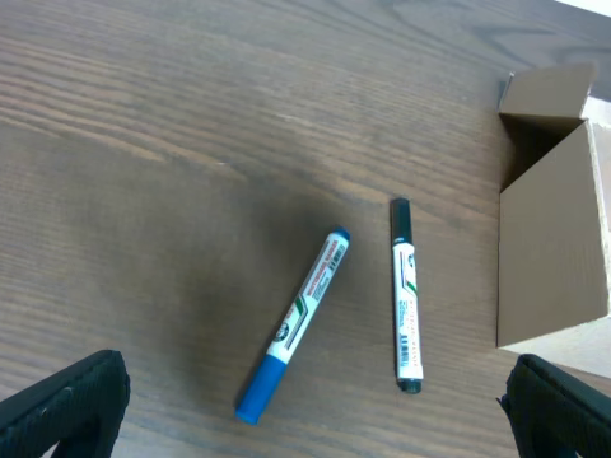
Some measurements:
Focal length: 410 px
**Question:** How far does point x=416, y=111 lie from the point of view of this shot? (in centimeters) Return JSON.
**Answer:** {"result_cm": 37.7}

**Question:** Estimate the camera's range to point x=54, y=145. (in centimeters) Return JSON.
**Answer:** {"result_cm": 30.1}

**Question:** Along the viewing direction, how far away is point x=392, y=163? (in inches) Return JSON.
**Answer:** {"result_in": 13.6}

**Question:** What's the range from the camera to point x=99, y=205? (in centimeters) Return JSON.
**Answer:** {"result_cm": 28.8}

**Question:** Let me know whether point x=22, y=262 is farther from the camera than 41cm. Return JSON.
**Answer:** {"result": false}

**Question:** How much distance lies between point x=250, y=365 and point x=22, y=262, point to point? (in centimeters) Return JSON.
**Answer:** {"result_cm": 15.8}

